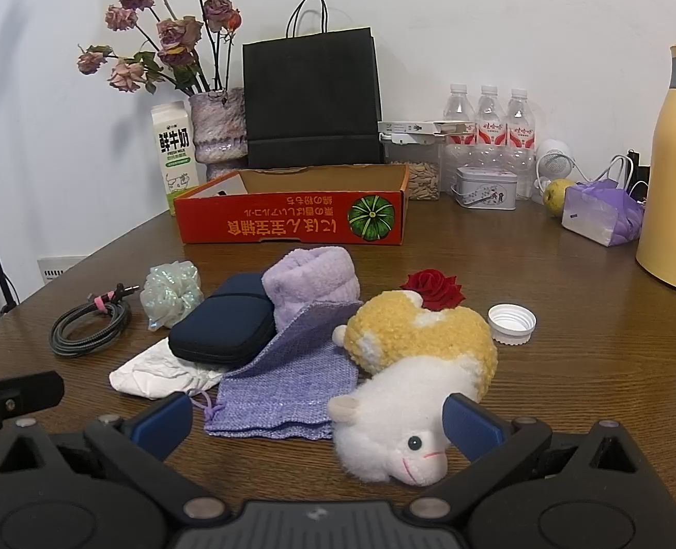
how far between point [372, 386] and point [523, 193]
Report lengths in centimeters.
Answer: 67.1 cm.
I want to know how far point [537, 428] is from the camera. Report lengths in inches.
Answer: 3.1 in.
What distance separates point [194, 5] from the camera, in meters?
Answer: 0.687 m.
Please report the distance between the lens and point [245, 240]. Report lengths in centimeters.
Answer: 52.2 cm.
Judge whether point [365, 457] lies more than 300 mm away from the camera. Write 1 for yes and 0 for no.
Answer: 0
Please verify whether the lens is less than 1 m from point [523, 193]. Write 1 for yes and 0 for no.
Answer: 1
